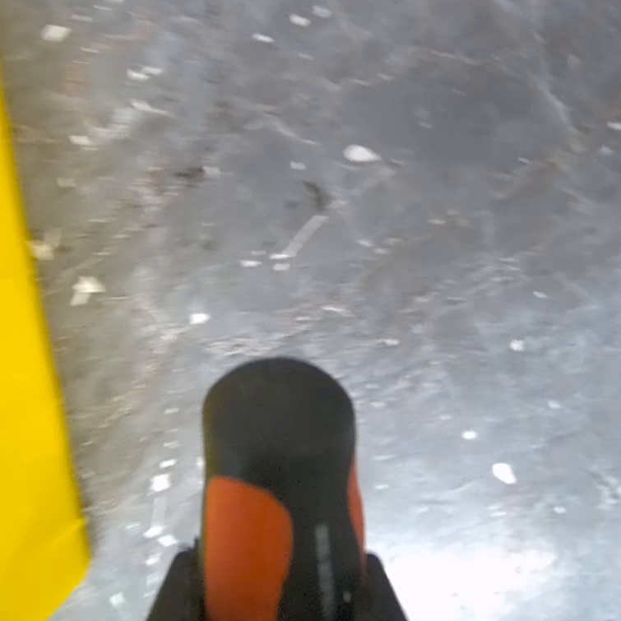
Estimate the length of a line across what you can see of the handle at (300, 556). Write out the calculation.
Actual size ~ 2.3 cm
Endpoints: (201, 556), (363, 556)
Size in pixels = 363 - 201 = 162 px
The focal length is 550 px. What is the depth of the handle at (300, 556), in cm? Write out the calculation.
Depth = focal length * actual size / size in pixels = 550 * 2.3 / 162 = 7.8 cm
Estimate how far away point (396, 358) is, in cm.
18.2
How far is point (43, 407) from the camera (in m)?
0.200
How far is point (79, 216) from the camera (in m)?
0.207
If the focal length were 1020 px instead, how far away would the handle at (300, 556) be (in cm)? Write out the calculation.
Depth = focal length * actual size / size in pixels = 1020 * 2.3 / 162 = 14.5 cm
